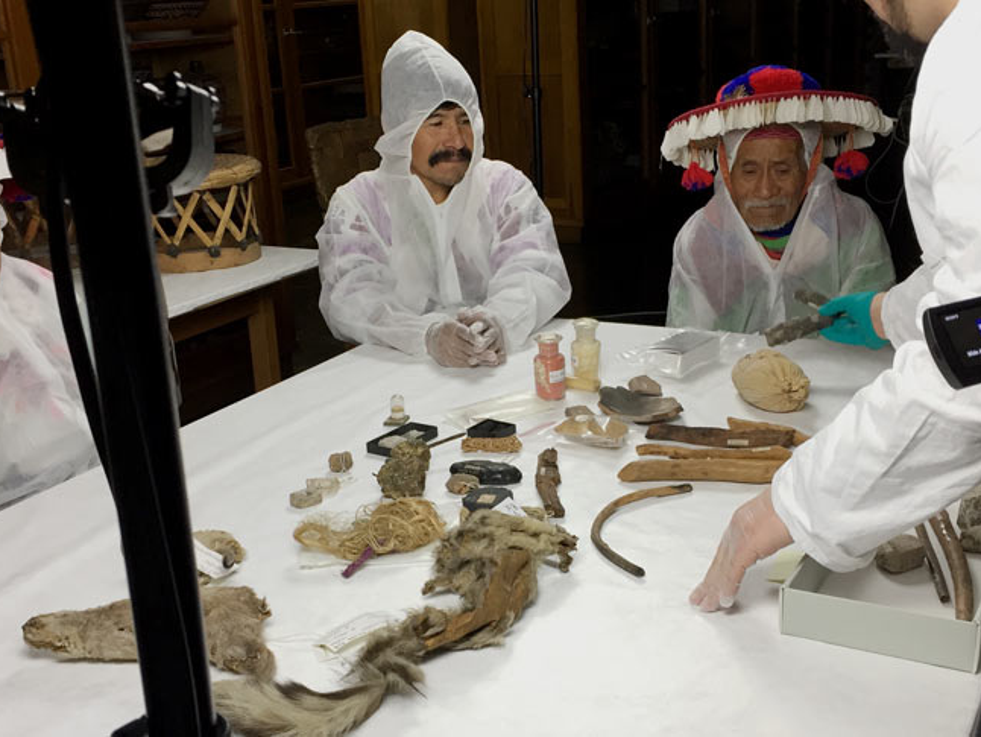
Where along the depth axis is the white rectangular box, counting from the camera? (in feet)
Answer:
5.5
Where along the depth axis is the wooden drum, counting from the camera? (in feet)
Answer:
12.1
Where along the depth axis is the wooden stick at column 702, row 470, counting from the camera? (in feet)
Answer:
7.1
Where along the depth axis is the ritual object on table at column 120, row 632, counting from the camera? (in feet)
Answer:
6.0
